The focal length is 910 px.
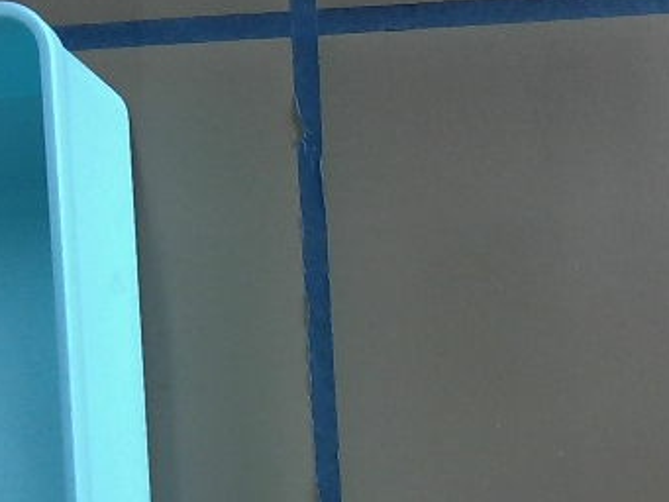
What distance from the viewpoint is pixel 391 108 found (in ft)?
1.163

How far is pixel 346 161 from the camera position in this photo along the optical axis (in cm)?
35.6

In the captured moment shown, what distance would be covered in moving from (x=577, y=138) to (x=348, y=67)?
0.094 metres

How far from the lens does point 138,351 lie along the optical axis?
0.359 m

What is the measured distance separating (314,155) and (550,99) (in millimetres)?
94

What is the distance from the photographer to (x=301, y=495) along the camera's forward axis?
362mm

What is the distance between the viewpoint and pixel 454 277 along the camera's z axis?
1.164 ft

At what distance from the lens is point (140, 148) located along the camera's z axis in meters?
0.361

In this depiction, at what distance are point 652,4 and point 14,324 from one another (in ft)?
0.908

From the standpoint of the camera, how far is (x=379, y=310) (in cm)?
35.7

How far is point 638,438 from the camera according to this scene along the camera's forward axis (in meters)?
0.351

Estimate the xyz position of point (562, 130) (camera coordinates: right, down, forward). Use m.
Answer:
(0.088, -0.047, 0.350)

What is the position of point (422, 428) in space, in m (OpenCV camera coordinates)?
(0.035, 0.070, 0.358)

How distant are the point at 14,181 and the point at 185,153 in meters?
0.067

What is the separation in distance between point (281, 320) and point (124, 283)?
0.062 m

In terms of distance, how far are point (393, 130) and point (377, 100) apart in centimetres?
1.3

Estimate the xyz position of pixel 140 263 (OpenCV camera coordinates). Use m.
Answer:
(-0.077, 0.005, 0.364)

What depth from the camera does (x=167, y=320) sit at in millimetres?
363
